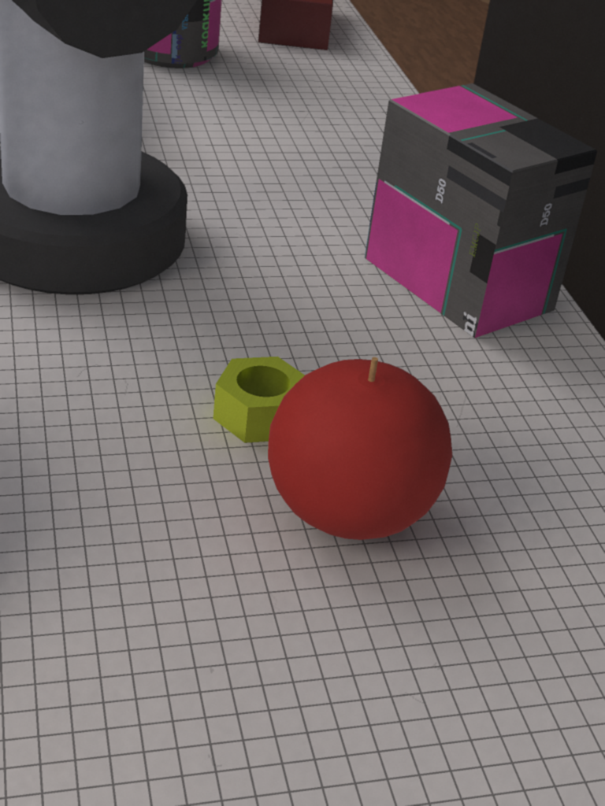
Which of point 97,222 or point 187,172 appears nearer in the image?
point 97,222

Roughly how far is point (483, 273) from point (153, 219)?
175mm

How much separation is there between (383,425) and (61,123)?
0.25m

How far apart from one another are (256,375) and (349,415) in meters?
0.11

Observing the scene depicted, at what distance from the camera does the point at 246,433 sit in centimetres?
54.2

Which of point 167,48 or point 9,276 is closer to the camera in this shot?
point 9,276

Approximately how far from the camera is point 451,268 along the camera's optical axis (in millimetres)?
636

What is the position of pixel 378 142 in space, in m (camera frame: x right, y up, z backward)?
(0.052, 0.180, -0.830)

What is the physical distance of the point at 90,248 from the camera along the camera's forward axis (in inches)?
24.12

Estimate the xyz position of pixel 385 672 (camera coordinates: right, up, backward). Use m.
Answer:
(0.031, -0.100, -0.445)

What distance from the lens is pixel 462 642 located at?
1.512 ft

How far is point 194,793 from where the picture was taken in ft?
1.29

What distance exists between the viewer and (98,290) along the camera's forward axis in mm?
629

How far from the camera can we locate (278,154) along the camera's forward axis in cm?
79.7

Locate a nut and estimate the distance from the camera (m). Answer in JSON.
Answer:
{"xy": [246, 407], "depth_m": 0.534}

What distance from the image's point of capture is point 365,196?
76.1 centimetres

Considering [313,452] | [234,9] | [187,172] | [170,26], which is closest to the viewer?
[313,452]

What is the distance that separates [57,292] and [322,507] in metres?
0.23
